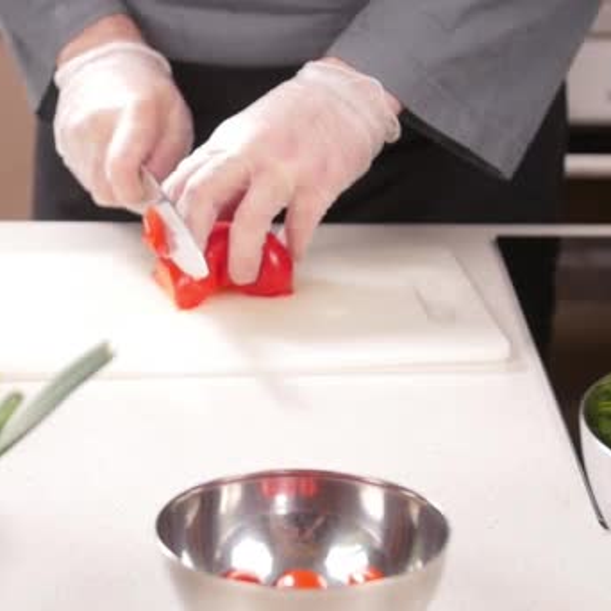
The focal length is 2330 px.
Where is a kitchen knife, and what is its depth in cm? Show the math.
Location: (177, 233)
Edge pixels: (143, 168), (200, 279)
Span in pixels = sqrt((200 - 143)**2 + (279 - 168)**2) = 125 px
Real span ~ 8.2 cm
Depth = focal length * real span / span in pixels = 2330 * 8.2 / 125 = 152.8 cm
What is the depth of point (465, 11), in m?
1.640
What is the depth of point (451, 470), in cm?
130.5
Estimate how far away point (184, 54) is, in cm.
178.5
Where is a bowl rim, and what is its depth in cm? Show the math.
Location: (318, 474)
Edge pixels: (154, 527), (451, 535)
Span in pixels = sqrt((451 - 154)**2 + (535 - 527)**2) = 297 px
Real span ~ 13.7 cm
Depth = focal length * real span / span in pixels = 2330 * 13.7 / 297 = 107.5 cm
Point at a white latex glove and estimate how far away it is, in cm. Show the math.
Location: (284, 159)
Edge pixels: (193, 233), (379, 84)
Span in pixels = sqrt((379 - 193)**2 + (233 - 84)**2) = 238 px
Real span ~ 16.2 cm
Depth = focal length * real span / span in pixels = 2330 * 16.2 / 238 = 158.6 cm
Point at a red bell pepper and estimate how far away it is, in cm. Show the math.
Location: (217, 267)
Edge pixels: (149, 247), (292, 276)
Span in pixels = sqrt((292 - 149)**2 + (276 - 247)**2) = 146 px
Real span ~ 9.8 cm
Depth = focal length * real span / span in pixels = 2330 * 9.8 / 146 = 156.4 cm
